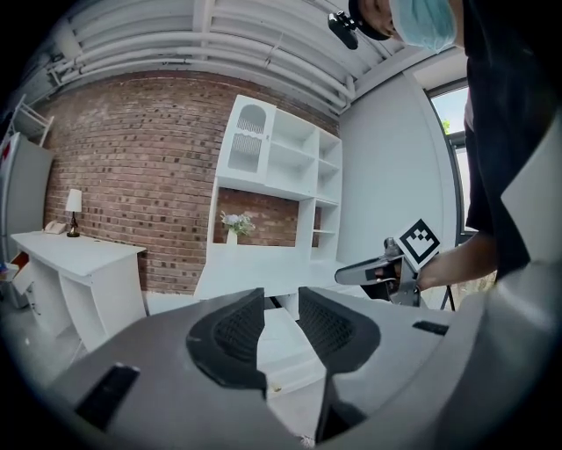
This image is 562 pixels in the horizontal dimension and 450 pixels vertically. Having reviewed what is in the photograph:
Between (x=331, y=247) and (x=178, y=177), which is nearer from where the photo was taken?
(x=178, y=177)

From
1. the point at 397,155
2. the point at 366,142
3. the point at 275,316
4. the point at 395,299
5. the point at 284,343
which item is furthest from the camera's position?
the point at 366,142

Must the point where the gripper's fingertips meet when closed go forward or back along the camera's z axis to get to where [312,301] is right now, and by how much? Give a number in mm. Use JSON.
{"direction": "back", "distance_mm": 19}

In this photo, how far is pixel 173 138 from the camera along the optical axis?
0.799 m

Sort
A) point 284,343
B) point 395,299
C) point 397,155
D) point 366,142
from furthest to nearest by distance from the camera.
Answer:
point 366,142, point 397,155, point 284,343, point 395,299

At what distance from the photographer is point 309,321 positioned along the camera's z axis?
0.093 meters

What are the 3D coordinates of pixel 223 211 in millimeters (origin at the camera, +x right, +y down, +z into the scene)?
(-475, -98, 1008)

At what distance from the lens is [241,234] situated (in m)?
1.074

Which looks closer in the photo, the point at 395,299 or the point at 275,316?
the point at 395,299

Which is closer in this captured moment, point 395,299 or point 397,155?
point 395,299

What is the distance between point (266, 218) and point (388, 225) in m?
1.110

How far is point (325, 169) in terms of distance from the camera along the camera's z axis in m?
1.159

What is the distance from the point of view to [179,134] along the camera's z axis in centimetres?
81.8

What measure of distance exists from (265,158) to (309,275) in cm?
77.3

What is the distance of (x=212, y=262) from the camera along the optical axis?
72.1 centimetres

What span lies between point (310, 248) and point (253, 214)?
1.789 feet

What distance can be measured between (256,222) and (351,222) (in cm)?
101.5

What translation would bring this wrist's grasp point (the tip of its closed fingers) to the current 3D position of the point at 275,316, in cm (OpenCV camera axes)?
(-4.2, 36.3, 41.2)

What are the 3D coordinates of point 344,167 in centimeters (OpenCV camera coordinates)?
(77.1, -70.3, 150.1)

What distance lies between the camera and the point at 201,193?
936 mm

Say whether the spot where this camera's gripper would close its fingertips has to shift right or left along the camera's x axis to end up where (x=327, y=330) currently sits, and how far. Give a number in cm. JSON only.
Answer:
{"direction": "right", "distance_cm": 2.2}

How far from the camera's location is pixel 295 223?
1.292 metres

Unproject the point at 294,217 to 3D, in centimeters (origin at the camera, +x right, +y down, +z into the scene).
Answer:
(11.4, -6.0, 128.5)

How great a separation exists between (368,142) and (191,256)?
2057 mm

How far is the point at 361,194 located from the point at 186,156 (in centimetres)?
168.4

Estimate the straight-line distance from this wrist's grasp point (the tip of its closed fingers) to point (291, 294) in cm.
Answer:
51.5

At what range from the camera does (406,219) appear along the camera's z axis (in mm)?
877
